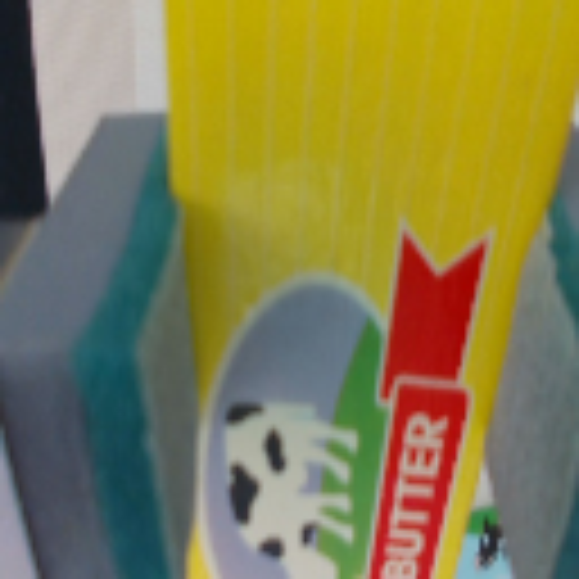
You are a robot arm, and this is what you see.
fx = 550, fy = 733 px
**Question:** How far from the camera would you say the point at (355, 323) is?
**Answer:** roughly 2.6 in

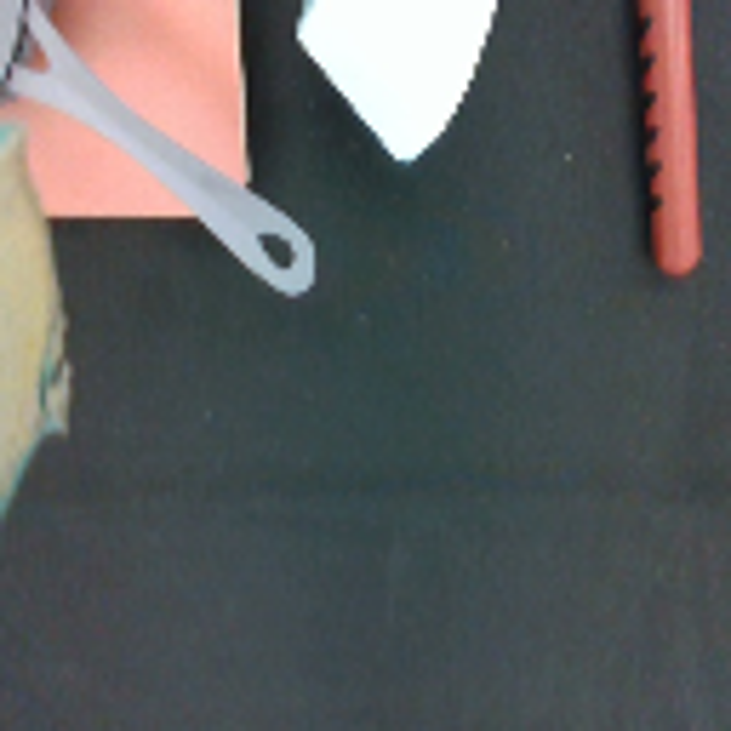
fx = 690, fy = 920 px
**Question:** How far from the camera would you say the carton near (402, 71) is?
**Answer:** roughly 8.5 in

